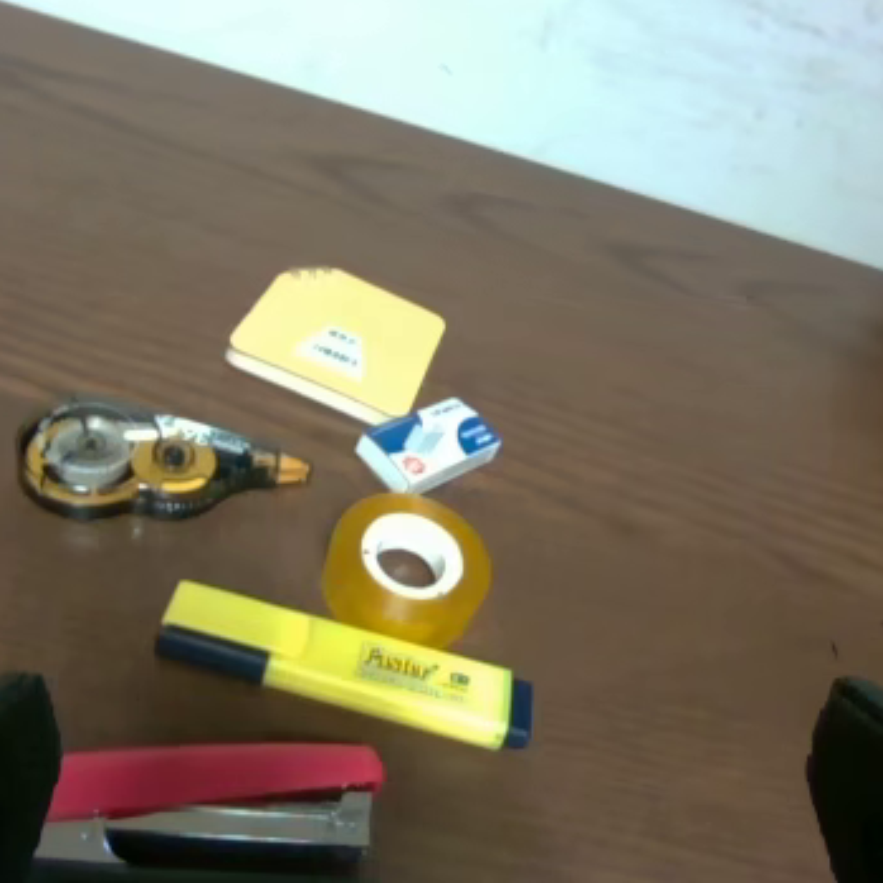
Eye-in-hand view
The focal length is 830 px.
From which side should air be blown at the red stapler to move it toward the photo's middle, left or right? left
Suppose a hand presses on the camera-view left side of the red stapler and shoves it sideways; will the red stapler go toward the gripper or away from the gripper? toward the gripper
